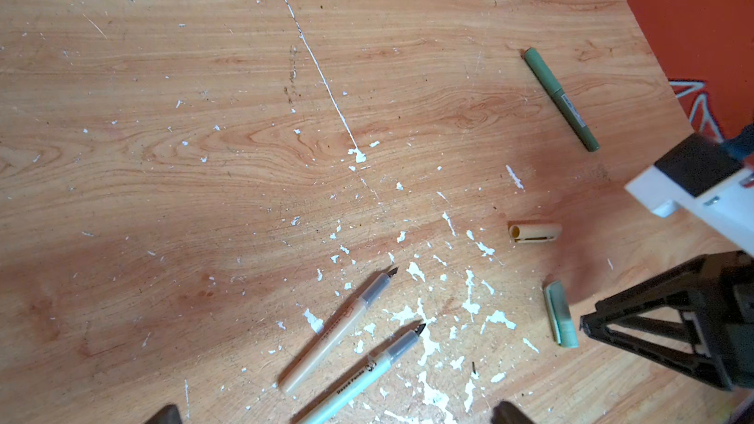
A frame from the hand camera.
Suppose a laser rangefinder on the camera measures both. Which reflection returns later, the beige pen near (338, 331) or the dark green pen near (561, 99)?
the dark green pen
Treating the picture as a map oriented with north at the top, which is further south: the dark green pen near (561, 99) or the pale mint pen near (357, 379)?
the pale mint pen
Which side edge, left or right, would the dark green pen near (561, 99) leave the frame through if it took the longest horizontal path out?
left
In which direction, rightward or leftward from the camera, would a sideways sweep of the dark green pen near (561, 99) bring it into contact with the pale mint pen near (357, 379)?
leftward
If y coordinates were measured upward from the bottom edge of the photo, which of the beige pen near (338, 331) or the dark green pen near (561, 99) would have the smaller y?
the beige pen
